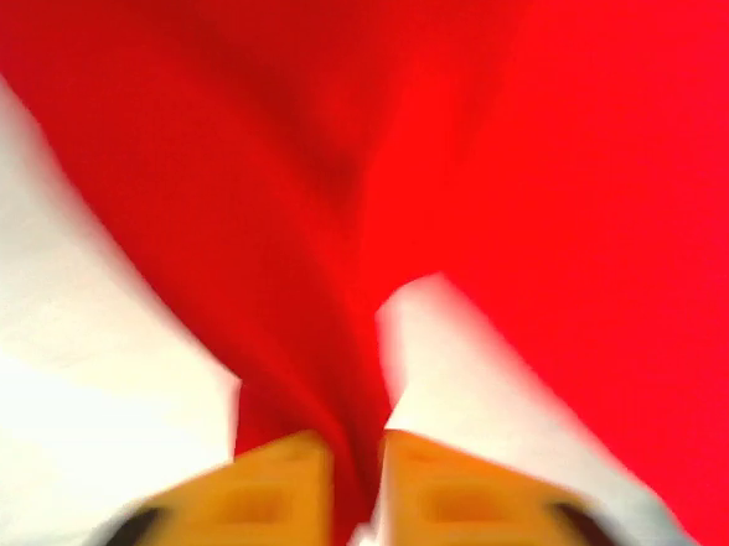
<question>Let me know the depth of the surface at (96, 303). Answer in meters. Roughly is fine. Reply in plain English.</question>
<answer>That's 0.16m.</answer>
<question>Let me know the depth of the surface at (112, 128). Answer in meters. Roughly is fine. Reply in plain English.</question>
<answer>That's 0.14m.</answer>
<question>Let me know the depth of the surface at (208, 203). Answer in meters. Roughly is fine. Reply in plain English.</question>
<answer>That's 0.15m.</answer>
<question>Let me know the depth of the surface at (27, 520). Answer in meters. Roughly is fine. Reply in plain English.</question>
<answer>That's 0.17m.</answer>
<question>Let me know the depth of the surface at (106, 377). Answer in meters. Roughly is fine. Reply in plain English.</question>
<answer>That's 0.17m.</answer>
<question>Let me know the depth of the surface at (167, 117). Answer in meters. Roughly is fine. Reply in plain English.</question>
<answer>That's 0.14m.</answer>
